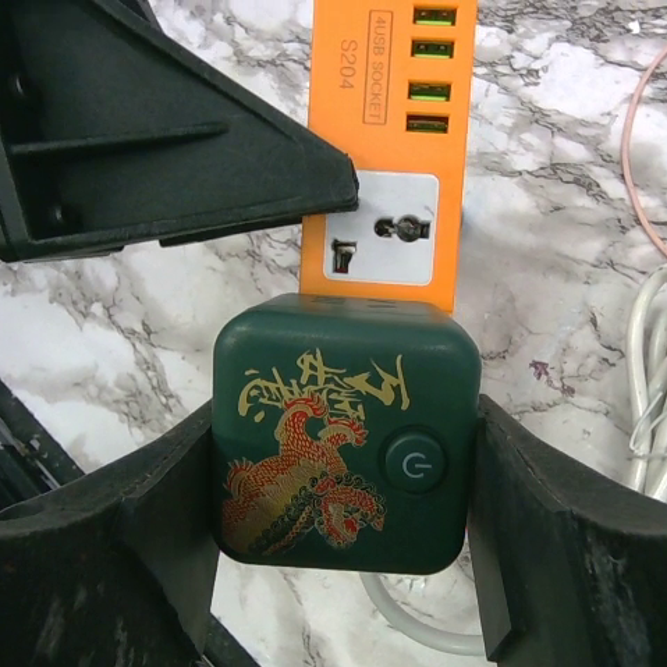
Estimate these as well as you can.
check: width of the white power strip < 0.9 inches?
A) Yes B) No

B

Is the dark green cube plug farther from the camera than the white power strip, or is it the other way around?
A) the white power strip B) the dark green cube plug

A

